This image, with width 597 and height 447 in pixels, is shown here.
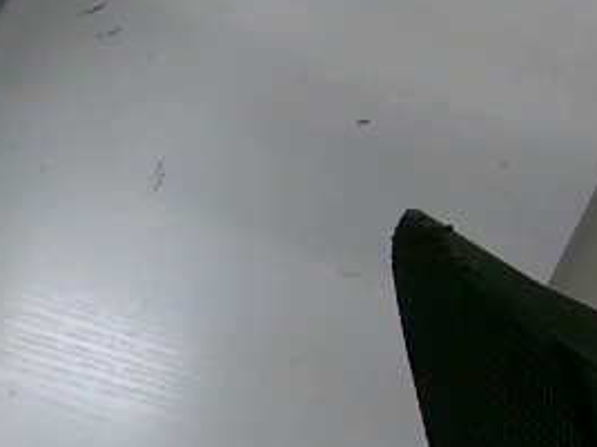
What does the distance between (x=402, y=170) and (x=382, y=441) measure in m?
0.16

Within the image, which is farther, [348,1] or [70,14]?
[348,1]

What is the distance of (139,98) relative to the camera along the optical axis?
0.42m

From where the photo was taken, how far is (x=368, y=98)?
1.496 feet

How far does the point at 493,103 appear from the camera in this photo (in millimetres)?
477

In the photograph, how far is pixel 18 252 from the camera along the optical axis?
16.95 inches

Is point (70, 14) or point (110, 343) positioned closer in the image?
point (70, 14)

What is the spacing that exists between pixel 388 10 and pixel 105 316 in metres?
0.21

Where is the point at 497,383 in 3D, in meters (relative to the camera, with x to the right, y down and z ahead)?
(0.022, 0.018, 0.107)

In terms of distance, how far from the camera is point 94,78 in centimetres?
41.2

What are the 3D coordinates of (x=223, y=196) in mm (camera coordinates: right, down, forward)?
(-39, -14, 451)

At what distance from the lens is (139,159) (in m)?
0.43

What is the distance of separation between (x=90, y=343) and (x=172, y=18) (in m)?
0.17

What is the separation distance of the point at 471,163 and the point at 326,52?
10.4cm

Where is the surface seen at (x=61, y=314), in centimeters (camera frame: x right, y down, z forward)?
(-12.2, 4.7, 44.8)

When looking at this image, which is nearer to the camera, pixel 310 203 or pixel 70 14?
pixel 70 14

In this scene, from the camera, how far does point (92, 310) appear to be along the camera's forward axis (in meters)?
0.45

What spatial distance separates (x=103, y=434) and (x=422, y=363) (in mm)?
375

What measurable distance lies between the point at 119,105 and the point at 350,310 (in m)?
0.17

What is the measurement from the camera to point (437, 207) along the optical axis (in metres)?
0.49

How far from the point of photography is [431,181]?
48.2cm
